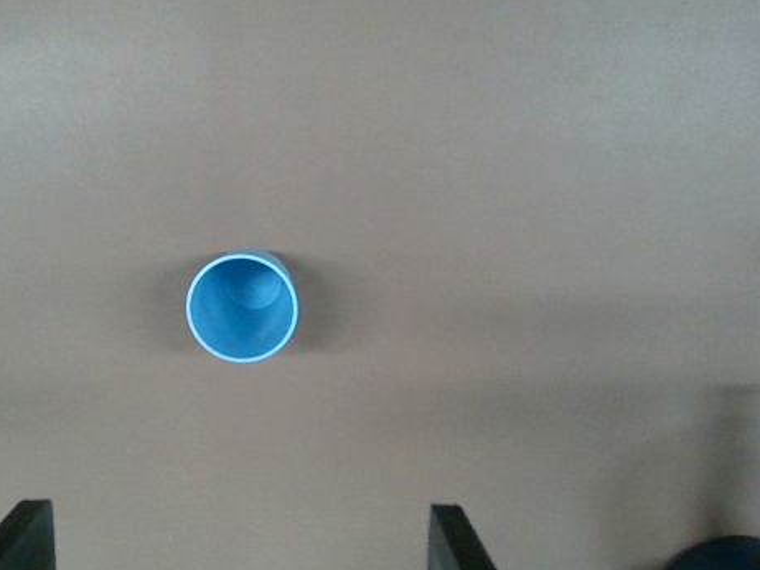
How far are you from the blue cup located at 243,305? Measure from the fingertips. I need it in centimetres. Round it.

40 cm.

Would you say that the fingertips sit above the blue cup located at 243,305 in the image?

No.

